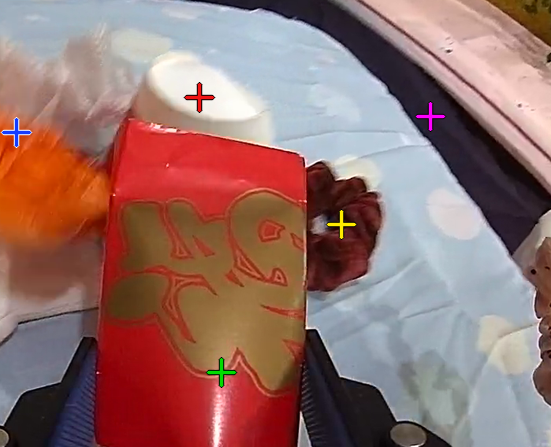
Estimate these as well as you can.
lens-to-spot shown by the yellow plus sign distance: 254mm.
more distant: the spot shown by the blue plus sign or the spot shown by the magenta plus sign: The spot shown by the magenta plus sign.
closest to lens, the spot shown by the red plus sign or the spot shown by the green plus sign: The spot shown by the green plus sign.
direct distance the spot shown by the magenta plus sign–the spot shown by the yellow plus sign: 465mm.
